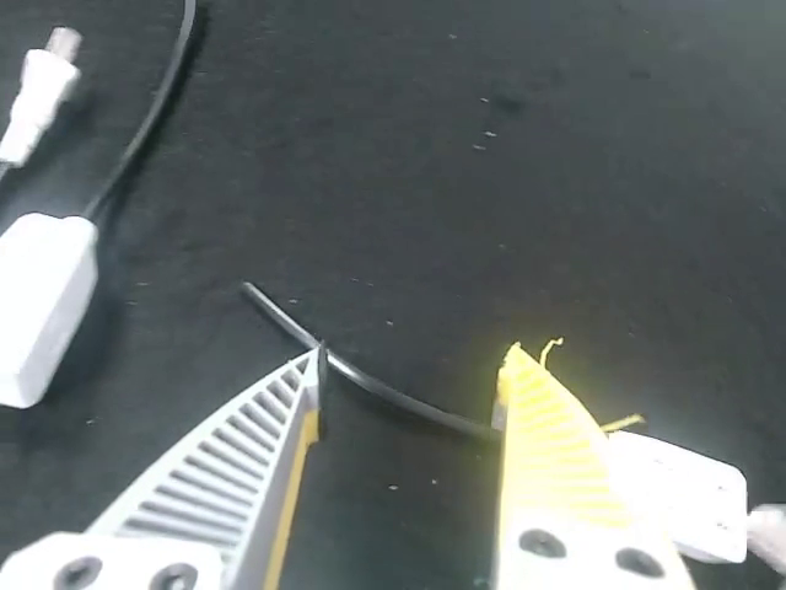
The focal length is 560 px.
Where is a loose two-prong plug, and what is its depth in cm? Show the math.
Location: (37, 87)
Opposite edges: (24, 165), (63, 29)
Size in pixels = sqrt((63 - 24)^2 + (165 - 29)^2) = 141 px
Physical size: about 4.9 cm
Depth = focal length * physical size / size in pixels = 560 * 4.9 / 141 = 19.5 cm
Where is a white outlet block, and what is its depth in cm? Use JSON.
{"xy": [44, 302], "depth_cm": 15.0}
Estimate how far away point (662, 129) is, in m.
0.312
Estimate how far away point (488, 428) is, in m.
0.199
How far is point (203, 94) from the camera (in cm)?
23.0
